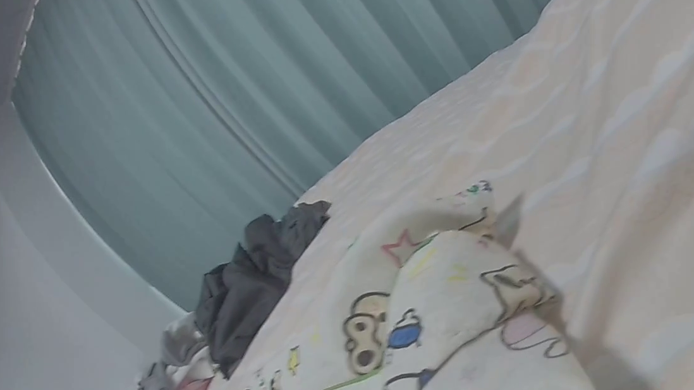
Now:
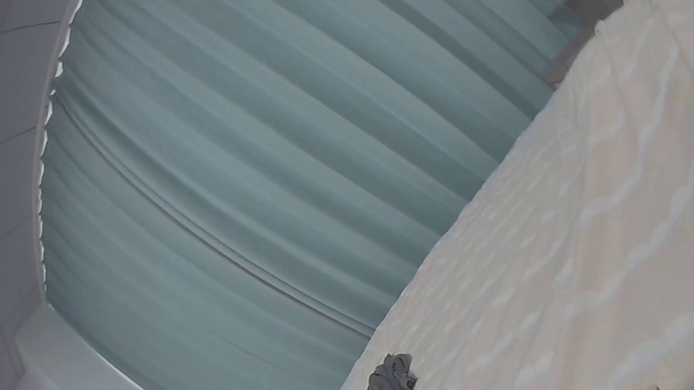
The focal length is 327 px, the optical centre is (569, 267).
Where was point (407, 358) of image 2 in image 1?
[327, 204]
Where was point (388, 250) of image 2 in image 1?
[343, 120]
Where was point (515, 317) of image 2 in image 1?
[421, 166]
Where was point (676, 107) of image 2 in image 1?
[581, 32]
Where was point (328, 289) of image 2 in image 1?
[275, 142]
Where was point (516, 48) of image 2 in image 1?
out of view
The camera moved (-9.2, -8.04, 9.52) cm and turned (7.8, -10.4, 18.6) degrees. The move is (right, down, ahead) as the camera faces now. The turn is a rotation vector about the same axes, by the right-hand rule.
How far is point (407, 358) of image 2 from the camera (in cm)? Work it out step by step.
Match in image 1: (327, 204)
Lens distortion: too large to triangulate
Depth by eye ≈ 65.4 cm
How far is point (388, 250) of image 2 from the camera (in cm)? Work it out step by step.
Match in image 1: (343, 120)
Lens distortion: too large to triangulate
Depth by eye ≈ 130.1 cm
